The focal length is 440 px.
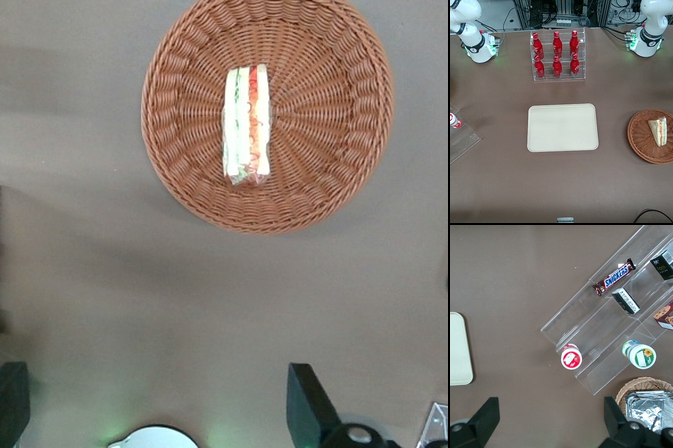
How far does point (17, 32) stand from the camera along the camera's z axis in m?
0.56

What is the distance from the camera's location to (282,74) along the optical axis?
0.55 m

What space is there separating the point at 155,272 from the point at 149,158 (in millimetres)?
185

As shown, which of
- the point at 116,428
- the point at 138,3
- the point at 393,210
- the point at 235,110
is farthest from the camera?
the point at 116,428

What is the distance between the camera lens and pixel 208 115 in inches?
22.49

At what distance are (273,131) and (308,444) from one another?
0.48 metres

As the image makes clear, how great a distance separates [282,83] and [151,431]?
0.56 m

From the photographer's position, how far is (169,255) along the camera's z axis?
641 millimetres

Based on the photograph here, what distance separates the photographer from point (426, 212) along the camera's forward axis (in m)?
0.61

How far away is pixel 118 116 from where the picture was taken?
23.09 inches

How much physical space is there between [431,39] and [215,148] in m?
0.29

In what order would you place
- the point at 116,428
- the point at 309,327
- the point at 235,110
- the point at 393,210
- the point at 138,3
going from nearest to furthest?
the point at 235,110 < the point at 138,3 < the point at 393,210 < the point at 309,327 < the point at 116,428

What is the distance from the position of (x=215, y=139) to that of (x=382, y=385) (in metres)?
0.45

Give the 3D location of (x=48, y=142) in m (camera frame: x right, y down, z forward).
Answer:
(-0.246, -0.113, 0.601)

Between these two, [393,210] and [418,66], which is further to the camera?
[393,210]

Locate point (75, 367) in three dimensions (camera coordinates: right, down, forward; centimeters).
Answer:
(-24.3, 23.6, 70.4)

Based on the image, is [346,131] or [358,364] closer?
[346,131]

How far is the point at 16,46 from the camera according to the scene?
1.856 feet

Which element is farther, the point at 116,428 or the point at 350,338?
the point at 116,428

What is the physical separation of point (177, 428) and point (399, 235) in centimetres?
46.8

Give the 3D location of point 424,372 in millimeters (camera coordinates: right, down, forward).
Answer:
(298, 222, 674)

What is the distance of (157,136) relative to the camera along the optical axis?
1.798ft

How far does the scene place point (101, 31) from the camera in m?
0.56
